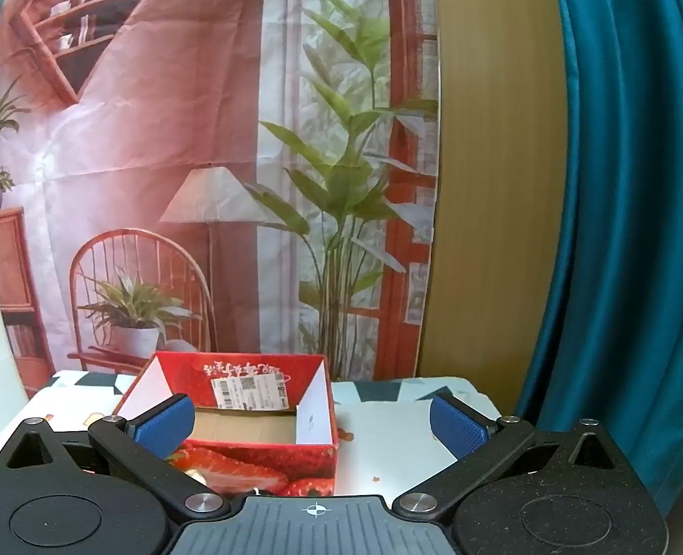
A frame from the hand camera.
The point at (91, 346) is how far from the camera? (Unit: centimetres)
Close to 80.4 centimetres.
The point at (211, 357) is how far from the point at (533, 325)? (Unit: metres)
0.777 metres
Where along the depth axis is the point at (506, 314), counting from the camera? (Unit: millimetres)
844 millimetres or so.
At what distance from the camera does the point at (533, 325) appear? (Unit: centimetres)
It's roughly 85.7 centimetres from the lens.
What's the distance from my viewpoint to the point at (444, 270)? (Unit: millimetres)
Roughly 811 millimetres from the viewpoint.
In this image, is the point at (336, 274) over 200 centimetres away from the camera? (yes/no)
no
